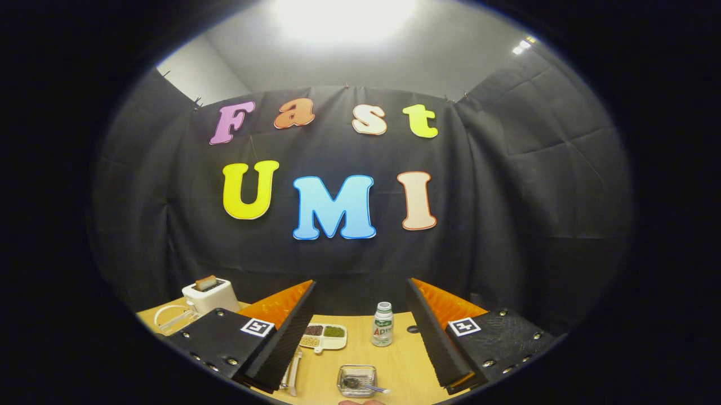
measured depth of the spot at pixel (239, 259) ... 678 mm
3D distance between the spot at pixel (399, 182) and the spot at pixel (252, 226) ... 695 mm
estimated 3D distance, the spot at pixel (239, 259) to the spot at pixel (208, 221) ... 278 mm
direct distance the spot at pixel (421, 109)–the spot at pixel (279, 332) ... 1138 mm
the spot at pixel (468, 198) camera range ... 796 mm
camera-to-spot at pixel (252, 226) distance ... 703 mm
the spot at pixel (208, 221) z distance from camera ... 667 mm
